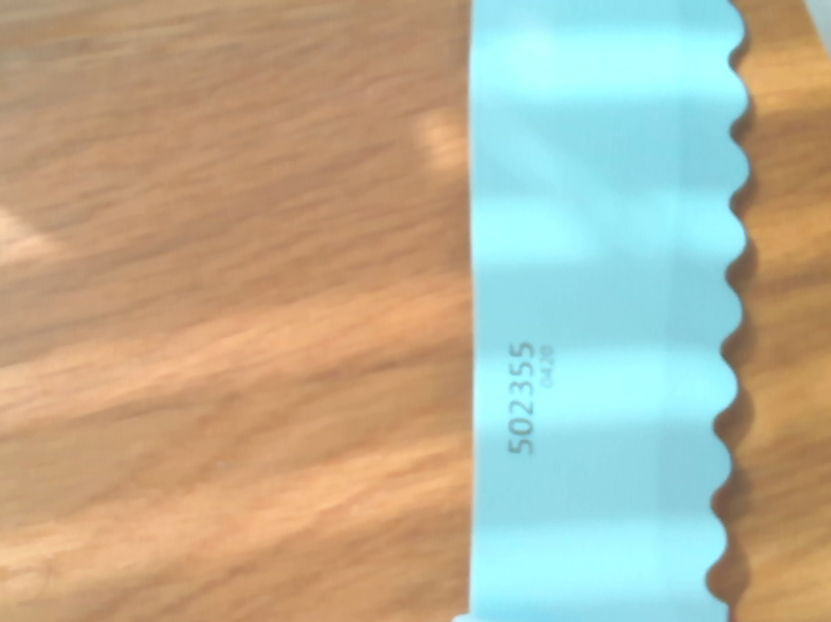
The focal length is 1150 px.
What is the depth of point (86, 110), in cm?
15.9
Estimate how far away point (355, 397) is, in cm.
15.5
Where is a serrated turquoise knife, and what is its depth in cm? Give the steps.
Pixel: (606, 91)
Edge pixels: (476, 345), (719, 353)
Span in the image = sqrt((719 - 476)**2 + (353 - 345)**2) = 243 px
Real span ~ 3.2 cm
Depth = focal length * real span / span in the image = 1150 * 3.2 / 243 = 15.1 cm
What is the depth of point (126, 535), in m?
0.152
